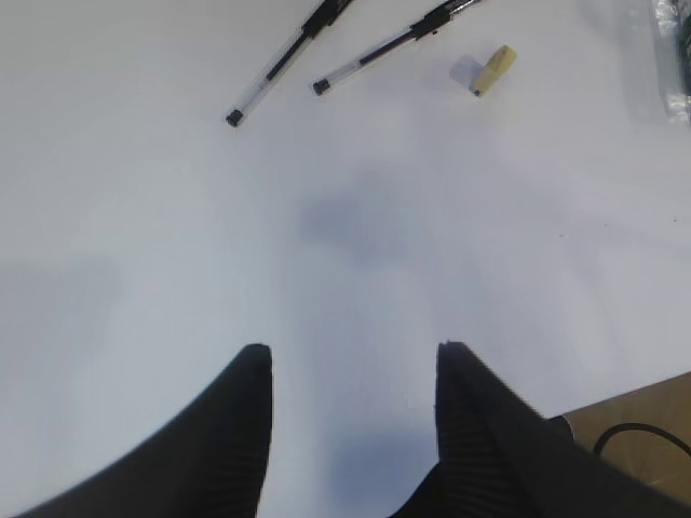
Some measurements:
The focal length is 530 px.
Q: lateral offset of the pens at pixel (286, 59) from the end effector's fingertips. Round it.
4 cm to the left
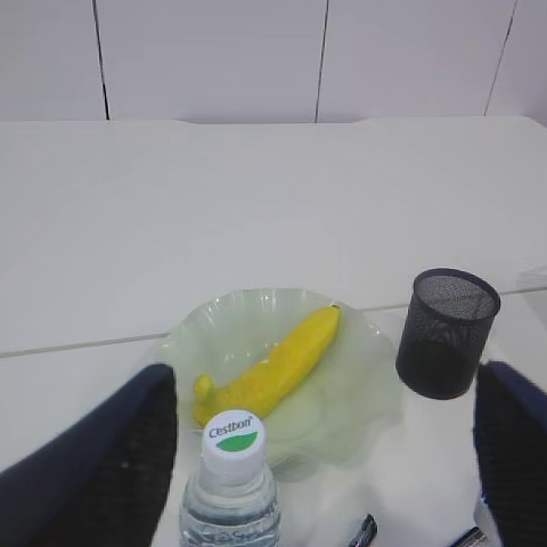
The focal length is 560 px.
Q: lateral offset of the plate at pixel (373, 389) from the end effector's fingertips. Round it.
5 cm to the right
